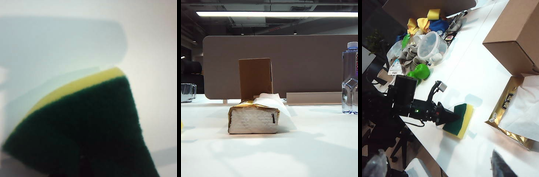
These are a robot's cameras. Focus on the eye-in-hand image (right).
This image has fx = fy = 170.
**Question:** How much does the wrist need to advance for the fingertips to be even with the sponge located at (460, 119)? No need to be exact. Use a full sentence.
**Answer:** The forward distance from the fingertips along the gripper's axis to the sponge located at (460, 119) is 13 inches.

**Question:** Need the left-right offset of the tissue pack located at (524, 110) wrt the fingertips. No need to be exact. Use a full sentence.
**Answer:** Compared with the fingertips, the tissue pack located at (524, 110) sits off to the side by 6 inches right.

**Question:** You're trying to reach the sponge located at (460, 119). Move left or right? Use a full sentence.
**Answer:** Relative to the gripper, the sponge located at (460, 119) is on the right.

